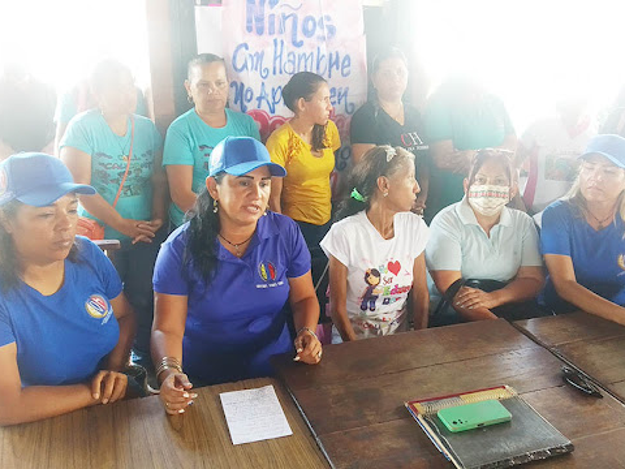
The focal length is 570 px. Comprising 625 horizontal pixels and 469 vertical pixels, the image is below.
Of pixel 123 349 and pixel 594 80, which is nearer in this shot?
pixel 123 349

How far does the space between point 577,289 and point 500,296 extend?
1.10 ft

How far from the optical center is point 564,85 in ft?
10.9

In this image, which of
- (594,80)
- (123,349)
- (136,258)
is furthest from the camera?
(594,80)

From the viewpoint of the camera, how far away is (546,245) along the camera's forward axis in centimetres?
251

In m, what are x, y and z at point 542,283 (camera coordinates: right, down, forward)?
(1.09, 0.23, 2.64)

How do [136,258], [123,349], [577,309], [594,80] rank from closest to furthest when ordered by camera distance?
1. [123,349]
2. [577,309]
3. [136,258]
4. [594,80]

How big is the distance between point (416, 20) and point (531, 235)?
1.65 m

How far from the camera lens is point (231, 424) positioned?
1.51 meters

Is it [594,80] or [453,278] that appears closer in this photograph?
[453,278]

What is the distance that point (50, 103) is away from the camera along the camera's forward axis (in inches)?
123

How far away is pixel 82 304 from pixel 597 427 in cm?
155

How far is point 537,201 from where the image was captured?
3.37 meters

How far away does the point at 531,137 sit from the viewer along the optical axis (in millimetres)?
3351

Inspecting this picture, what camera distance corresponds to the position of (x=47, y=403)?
156 cm

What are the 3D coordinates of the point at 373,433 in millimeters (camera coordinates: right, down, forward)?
(157, 514, 1462)

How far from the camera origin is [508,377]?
1.73m

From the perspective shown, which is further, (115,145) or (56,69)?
(56,69)

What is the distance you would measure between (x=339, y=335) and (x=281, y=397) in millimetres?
1011

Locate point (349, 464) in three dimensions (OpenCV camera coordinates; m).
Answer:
(0.09, 0.55, 1.35)

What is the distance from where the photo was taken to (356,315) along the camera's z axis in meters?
2.54

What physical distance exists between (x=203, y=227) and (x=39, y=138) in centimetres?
153

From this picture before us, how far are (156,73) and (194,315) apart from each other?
153 centimetres
